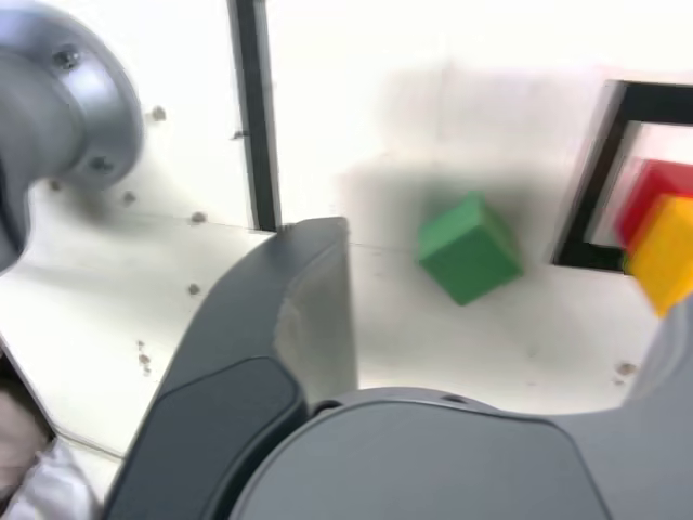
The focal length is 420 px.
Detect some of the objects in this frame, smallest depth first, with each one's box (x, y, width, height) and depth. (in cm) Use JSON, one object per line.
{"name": "yellow cube", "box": [628, 196, 65, 120], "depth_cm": 18.9}
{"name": "red cube", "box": [615, 160, 78, 95], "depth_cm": 20.1}
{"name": "green cube", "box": [418, 193, 104, 113], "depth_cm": 21.7}

